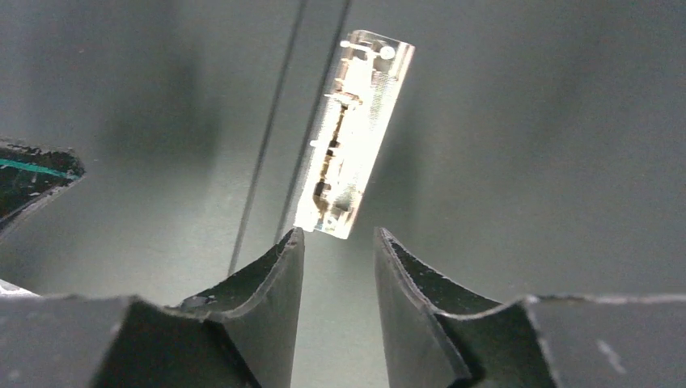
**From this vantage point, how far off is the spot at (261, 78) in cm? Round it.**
17 cm

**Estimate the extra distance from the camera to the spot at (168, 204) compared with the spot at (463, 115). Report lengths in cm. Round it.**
3 cm

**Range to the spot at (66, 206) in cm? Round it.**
21 cm

